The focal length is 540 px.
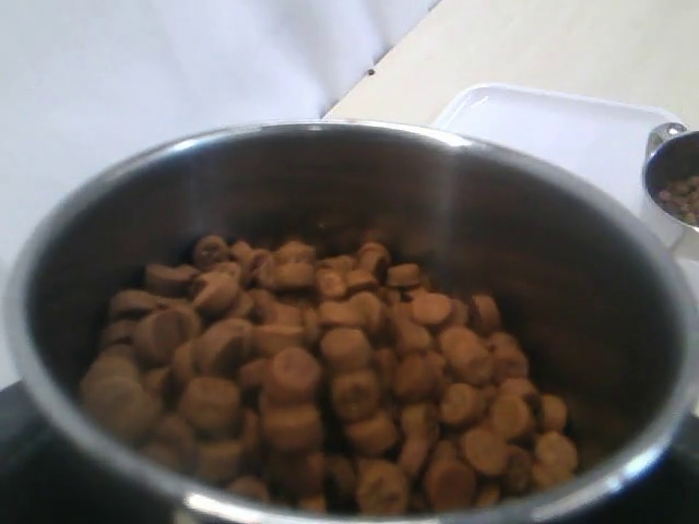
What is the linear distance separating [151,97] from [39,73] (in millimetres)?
81

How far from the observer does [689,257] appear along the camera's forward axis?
336mm

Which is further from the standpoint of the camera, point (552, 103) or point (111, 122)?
point (552, 103)

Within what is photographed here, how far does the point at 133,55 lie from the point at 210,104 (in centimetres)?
7.7

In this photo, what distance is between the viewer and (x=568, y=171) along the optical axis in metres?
0.422

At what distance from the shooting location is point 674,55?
1.563 ft

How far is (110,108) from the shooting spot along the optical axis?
1.333ft

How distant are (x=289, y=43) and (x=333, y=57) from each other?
0.214ft

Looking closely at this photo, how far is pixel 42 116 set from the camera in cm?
37.4

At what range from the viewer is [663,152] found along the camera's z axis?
320 mm

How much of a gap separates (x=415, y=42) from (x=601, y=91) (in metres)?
0.225

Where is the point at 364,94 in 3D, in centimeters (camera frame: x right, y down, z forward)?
(1.8, -15.5, 58.3)

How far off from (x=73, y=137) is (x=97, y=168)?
30 millimetres

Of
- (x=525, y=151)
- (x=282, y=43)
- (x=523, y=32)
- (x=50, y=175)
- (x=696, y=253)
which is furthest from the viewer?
(x=523, y=32)

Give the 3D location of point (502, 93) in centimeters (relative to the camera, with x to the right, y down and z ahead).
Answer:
(14.5, -13.4, 50.3)

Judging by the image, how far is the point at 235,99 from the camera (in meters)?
0.485

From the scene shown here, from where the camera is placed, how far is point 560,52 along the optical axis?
0.526 meters

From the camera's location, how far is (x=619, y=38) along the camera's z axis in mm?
513

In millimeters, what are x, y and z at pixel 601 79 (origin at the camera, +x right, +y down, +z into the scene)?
(227, -141, 485)

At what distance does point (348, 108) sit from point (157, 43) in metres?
0.216

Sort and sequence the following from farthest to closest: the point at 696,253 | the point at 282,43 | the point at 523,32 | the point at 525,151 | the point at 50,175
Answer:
the point at 523,32 > the point at 282,43 > the point at 525,151 > the point at 50,175 > the point at 696,253

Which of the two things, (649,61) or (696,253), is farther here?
(649,61)

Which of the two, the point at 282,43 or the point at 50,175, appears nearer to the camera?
the point at 50,175
